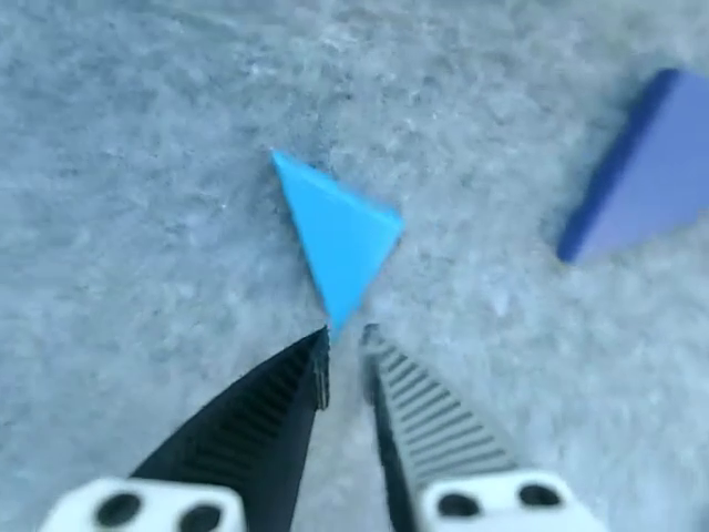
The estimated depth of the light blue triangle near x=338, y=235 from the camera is 120mm.
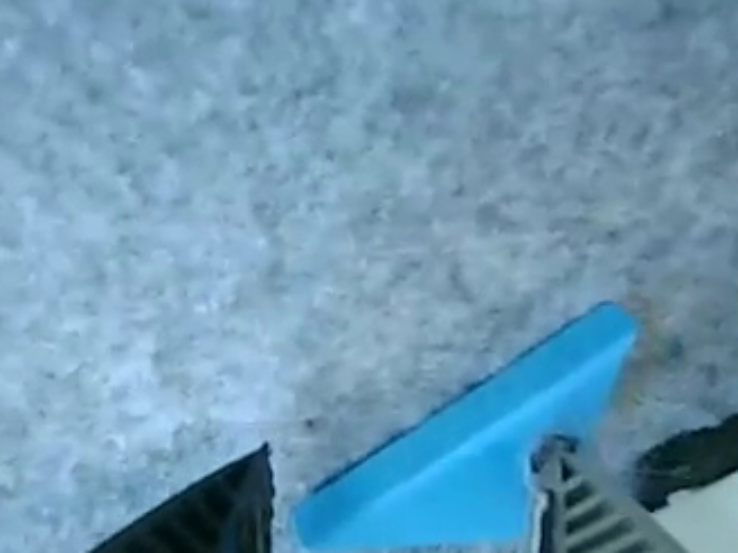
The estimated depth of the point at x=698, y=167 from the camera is 107mm.
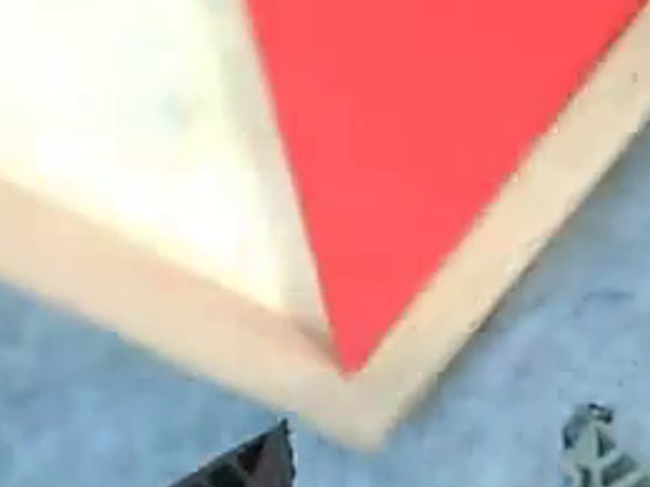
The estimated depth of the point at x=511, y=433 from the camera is 162mm.
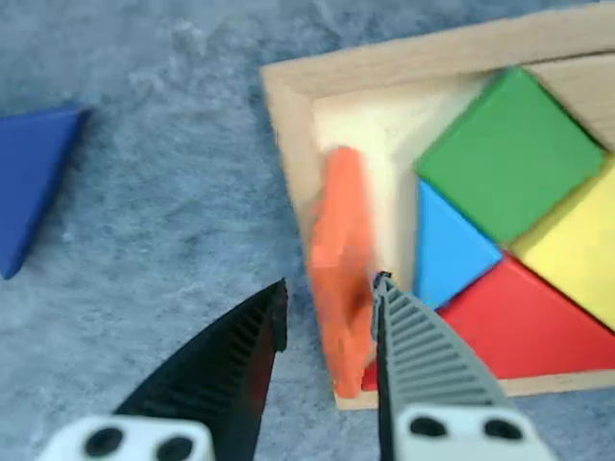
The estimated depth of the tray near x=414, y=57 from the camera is 107mm.
